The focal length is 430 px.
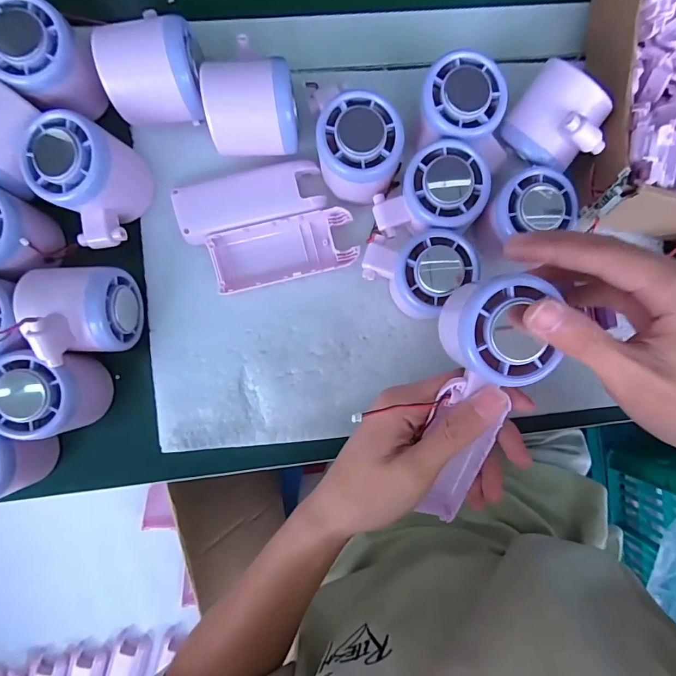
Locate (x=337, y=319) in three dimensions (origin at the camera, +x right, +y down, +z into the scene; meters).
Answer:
(0.001, -0.013, 0.327)

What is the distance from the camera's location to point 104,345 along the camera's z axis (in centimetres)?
29.6

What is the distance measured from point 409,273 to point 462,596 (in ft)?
0.716

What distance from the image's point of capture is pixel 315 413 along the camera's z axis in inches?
12.80

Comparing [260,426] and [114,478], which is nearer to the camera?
[260,426]

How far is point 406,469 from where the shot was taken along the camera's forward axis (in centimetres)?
22.3

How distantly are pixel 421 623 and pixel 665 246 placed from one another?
33.9cm

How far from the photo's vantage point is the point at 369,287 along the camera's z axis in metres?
0.325

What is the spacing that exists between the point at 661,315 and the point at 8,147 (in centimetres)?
38.4

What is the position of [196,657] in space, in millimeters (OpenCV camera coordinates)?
(-95, 218, 287)

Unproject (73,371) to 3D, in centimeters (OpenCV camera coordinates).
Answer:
(-17.0, 2.4, 29.7)

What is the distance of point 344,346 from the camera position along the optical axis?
32.8 centimetres

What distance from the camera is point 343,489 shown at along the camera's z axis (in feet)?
0.799

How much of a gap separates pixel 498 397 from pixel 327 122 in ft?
0.657

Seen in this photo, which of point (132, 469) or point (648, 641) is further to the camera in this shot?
point (132, 469)

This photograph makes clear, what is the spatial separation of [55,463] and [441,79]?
382 millimetres

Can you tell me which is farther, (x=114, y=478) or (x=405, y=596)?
(x=114, y=478)

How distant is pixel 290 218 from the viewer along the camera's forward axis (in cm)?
32.1

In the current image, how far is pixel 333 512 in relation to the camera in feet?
0.799

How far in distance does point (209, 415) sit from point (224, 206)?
154mm

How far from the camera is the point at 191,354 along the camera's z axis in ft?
1.084

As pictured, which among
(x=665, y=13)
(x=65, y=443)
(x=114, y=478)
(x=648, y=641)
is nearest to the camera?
(x=648, y=641)

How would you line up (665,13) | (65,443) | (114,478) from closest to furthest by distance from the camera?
(665,13) < (65,443) < (114,478)
